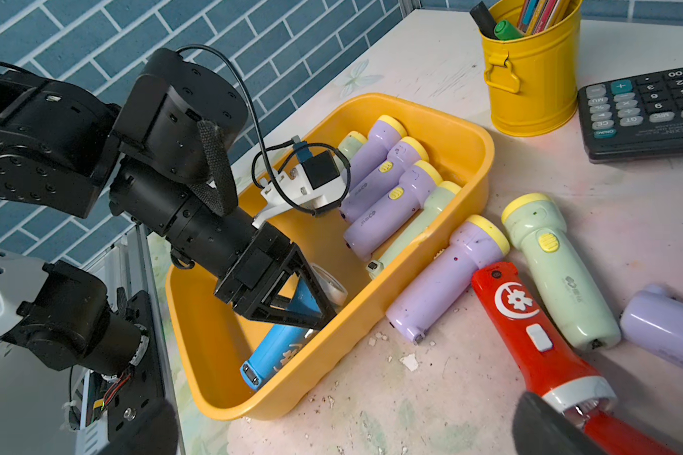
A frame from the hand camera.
1. The gripper needs to line up with the yellow pencil cup at <531, 65>; what side-to-side move does that take? Report lengths in cm. Round it. Just the number. Positive means right.
+19
2. How far forward until the jaws are level with the yellow pencil cup at <531, 65>? Report lengths in cm. Round it. Just the number.
30
3. wrist camera vertical offset from the tool axis to the yellow pencil cup at <531, 65>
Report lengths in cm. Round it. Just the number. Use signs: + is up.
+6
